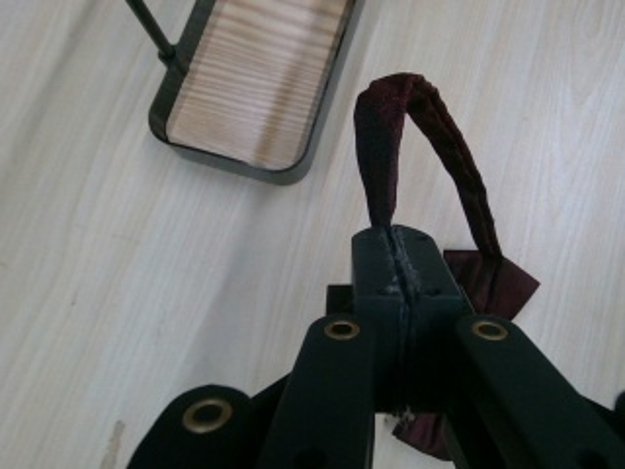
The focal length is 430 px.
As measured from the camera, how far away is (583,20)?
0.914 ft

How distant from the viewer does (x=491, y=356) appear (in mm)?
65

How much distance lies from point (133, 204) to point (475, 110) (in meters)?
0.233

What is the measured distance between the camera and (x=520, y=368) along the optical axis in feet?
0.202

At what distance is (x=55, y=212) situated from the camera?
289 mm

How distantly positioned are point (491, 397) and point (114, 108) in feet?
1.005

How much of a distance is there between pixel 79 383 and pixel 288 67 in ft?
0.775

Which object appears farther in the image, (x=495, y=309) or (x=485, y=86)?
(x=485, y=86)

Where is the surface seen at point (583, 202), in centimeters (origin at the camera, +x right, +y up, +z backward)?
(17.5, 2.1, -25.8)

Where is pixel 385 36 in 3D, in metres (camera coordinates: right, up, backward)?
(0.051, 0.137, -0.289)

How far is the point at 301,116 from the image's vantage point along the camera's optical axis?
275mm

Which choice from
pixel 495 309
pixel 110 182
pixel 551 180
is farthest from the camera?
pixel 110 182

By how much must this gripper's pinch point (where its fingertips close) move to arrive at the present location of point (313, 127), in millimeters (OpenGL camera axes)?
(-19, 70, -139)

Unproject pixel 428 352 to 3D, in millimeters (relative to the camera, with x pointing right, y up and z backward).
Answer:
(23, -24, -83)

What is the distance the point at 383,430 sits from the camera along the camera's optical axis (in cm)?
24.6

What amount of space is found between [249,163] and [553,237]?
0.195m

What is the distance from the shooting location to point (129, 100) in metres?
0.297

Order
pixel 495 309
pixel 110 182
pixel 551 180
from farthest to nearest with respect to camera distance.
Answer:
pixel 110 182 > pixel 551 180 > pixel 495 309

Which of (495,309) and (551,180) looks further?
(551,180)

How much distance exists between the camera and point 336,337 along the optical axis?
7.3cm

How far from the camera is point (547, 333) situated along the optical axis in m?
0.247

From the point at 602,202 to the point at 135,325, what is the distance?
0.306m

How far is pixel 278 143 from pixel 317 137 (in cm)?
2.6

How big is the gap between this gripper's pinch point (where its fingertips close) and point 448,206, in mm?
170

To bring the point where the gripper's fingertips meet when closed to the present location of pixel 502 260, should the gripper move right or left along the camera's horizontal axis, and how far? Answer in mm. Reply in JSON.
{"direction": "right", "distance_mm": 93}

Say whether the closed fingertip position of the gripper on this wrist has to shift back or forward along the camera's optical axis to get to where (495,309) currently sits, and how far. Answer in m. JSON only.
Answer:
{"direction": "forward", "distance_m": 0.127}
